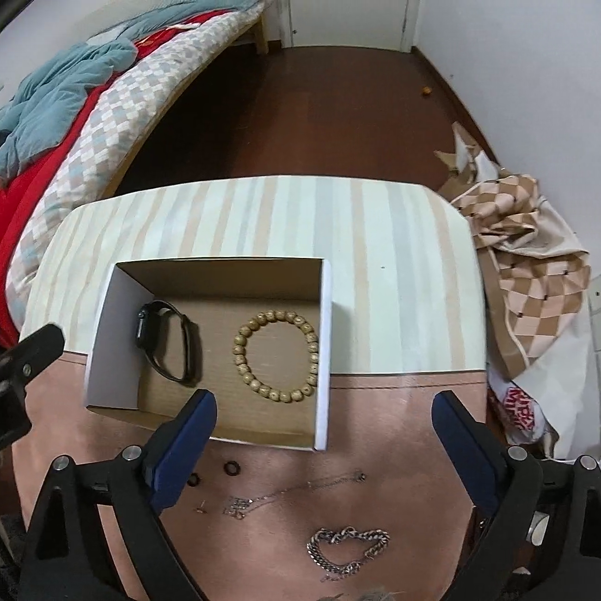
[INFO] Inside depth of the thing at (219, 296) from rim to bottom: 7.0 cm
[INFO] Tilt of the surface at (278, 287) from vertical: 4°
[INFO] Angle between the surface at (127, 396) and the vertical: 1°
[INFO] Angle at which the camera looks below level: 68°
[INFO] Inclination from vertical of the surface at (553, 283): 47°
